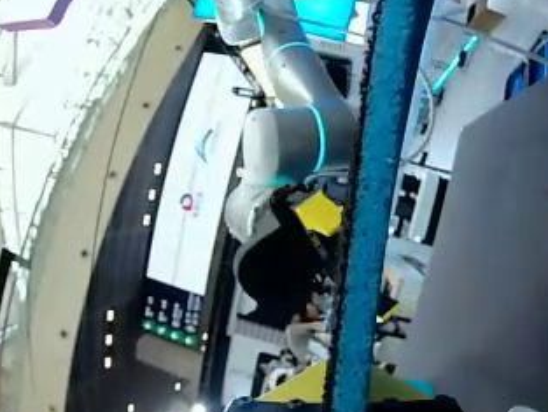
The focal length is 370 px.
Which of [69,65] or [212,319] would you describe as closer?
[69,65]

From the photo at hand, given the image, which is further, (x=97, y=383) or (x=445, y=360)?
(x=97, y=383)

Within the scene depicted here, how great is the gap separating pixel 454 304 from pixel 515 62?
8.032 ft

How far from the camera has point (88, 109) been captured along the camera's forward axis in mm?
5173

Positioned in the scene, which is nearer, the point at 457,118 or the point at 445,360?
the point at 445,360

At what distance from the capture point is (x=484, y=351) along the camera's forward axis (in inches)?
19.56

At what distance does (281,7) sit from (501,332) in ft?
1.924

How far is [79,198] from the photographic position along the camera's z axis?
5.405 m

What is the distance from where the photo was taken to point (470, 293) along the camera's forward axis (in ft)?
2.067

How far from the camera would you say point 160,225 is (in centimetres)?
641.5

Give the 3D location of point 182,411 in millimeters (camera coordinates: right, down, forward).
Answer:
(-1944, 3908, 6310)

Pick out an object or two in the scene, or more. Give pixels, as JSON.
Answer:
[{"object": "insole", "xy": [386, 142]}]

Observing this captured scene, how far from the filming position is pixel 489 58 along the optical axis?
9.453ft

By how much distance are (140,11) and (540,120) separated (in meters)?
6.048

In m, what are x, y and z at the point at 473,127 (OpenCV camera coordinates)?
(0.513, -0.214, 0.853)

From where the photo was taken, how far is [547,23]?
1403 millimetres

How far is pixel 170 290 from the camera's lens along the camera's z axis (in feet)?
21.119

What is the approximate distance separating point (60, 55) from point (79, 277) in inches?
130.95
